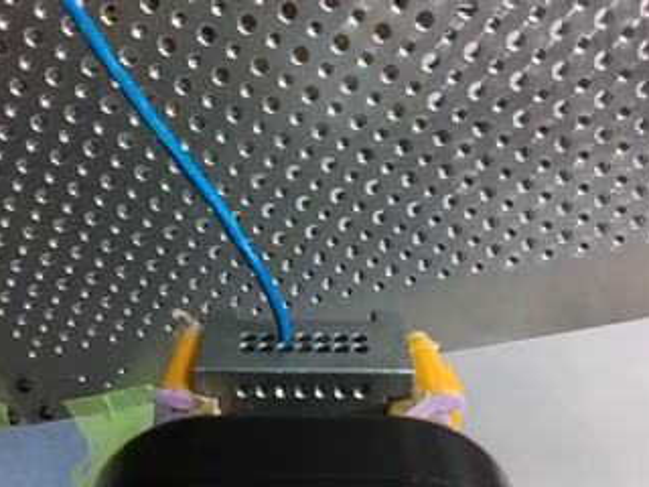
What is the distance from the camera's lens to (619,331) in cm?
40.8

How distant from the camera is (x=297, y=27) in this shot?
0.290 meters

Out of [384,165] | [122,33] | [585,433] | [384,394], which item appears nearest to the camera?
[384,394]

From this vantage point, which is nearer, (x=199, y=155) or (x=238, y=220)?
(x=199, y=155)

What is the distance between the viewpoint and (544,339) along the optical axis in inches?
16.20

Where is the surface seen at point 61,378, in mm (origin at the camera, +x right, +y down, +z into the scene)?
(-187, 96, 425)

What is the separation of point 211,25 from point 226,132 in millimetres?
56

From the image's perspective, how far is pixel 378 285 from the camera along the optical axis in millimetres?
385

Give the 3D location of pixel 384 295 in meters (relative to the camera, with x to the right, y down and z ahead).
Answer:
(0.038, 0.033, 0.386)

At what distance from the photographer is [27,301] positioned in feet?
1.261

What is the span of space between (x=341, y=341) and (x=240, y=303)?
275 millimetres

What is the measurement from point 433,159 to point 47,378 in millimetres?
306

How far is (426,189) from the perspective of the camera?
346 mm

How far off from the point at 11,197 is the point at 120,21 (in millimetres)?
127

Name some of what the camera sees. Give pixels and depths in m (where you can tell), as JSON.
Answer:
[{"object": "blue cable", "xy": [197, 177]}, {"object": "connector", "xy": [301, 378], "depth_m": 0.110}]

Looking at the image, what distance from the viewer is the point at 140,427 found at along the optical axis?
44.8cm

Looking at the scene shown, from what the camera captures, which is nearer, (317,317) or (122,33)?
(122,33)

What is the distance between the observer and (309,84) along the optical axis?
30.6 centimetres
